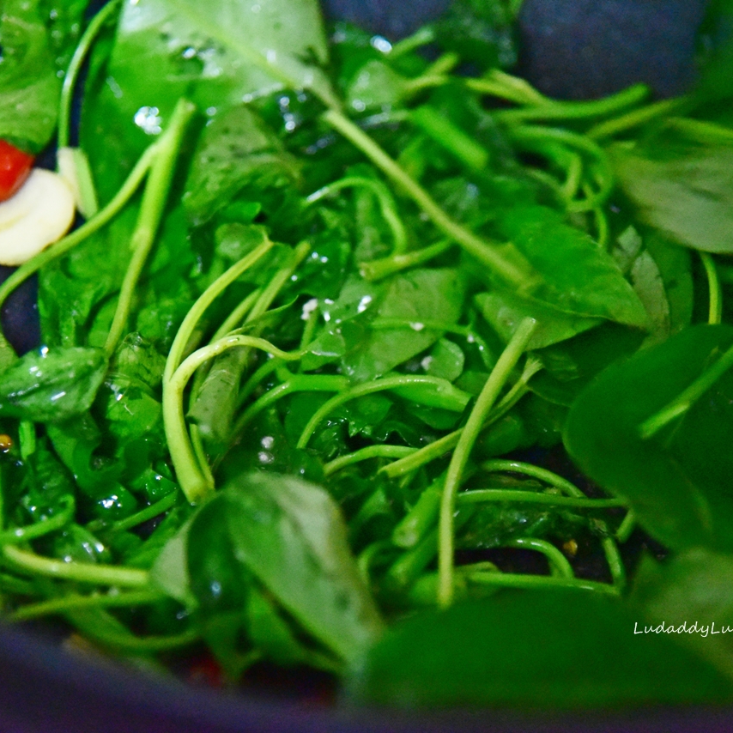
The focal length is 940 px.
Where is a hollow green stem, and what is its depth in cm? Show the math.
Position in the image: (466, 454)
Edge pixels: (438, 603), (523, 320)
Span in the image = √((523 − 438)² + (603 − 320)²) = 295 px
Real span ≈ 5.5 cm
Depth = focal length × real span ÷ span in the image = 940 × 5.5 ÷ 295 = 17.5 cm
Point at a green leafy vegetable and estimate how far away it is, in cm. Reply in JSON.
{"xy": [691, 451], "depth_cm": 17.4}
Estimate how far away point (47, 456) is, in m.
0.179
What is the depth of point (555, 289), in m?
0.186
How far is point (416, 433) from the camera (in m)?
0.193
